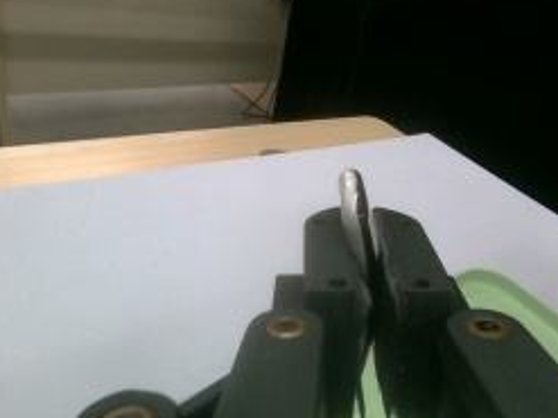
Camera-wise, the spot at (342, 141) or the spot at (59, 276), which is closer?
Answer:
the spot at (59, 276)
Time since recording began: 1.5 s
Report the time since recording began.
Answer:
1.5 s
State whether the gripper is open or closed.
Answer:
Closed, or nearly so
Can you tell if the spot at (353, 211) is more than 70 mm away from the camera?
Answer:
yes
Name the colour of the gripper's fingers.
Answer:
Black or dark grey
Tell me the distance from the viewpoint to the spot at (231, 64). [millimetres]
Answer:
approx. 1797 mm
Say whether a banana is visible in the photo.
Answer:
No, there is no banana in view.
